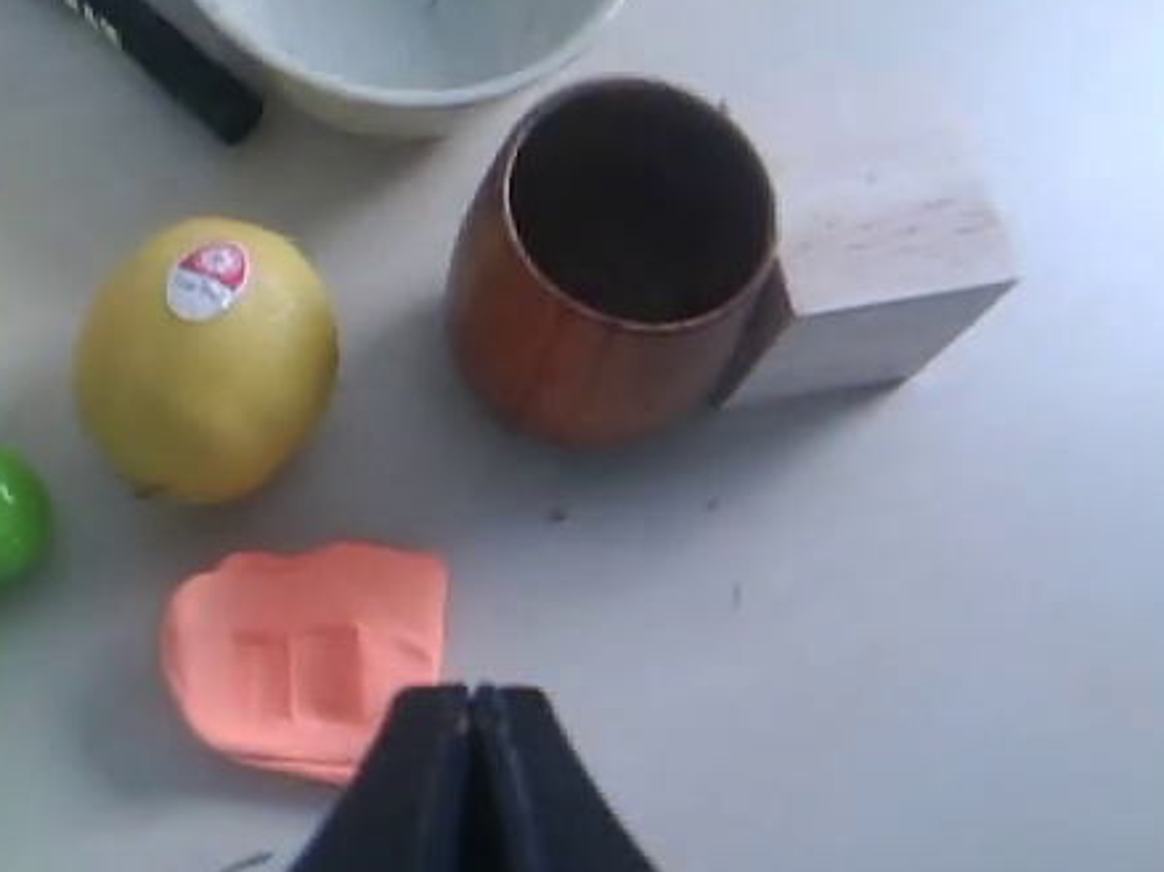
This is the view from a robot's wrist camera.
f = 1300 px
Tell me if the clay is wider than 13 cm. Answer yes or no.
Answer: No
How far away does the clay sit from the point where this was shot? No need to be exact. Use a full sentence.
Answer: The clay sits 32 cm from the camera.
